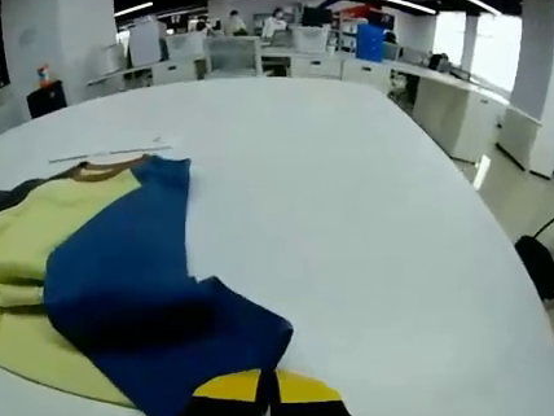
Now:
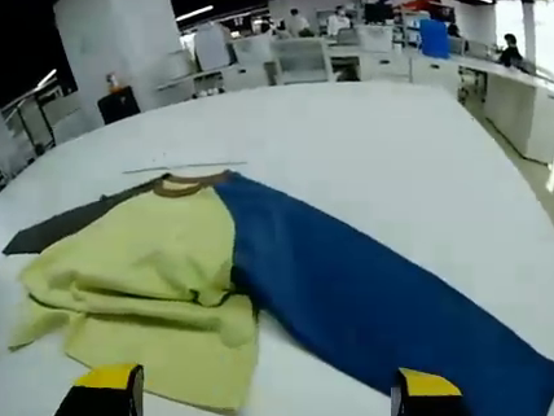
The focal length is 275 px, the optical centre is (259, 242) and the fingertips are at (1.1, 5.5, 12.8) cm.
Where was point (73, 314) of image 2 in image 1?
out of view
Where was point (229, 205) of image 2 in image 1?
[145, 186]
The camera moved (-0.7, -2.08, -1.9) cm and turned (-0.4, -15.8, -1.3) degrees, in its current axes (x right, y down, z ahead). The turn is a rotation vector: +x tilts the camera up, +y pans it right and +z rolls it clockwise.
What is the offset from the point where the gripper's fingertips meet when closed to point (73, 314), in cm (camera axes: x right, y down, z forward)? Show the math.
In image 1: out of view, so can't triangulate
Depth by eye ≈ 24.3 cm
Right of the camera ≈ -20.3 cm
Down from the camera ≈ 7.8 cm
From the fingertips = (right, down, depth) - fingertips = (-20.3, 7.8, 24.3) - (1.1, 5.5, 12.8) = (-21.4, 2.3, 11.5) cm
If I closed now, would that point be between the fingertips? no
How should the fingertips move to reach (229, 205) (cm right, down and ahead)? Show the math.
In image 1: (145, 186)
Lens distortion: too large to triangulate
Depth by eye ≈ 31.4 cm
Right of the camera = (x - centre x) · depth / focal length = (229 - 259) · 31.4 / 275 = -3.4 cm
Down from the camera = (y - centre y) · depth / focal length = (205 - 242) · 31.4 / 275 = -4.2 cm
From the fingertips = (right, down, depth) - fingertips = (-3.4, -4.2, 31.4) - (1.1, 5.5, 12.8) = (-4.5, -9.7, 18.6) cm
If I closed now, would that point be between the fingertips? no
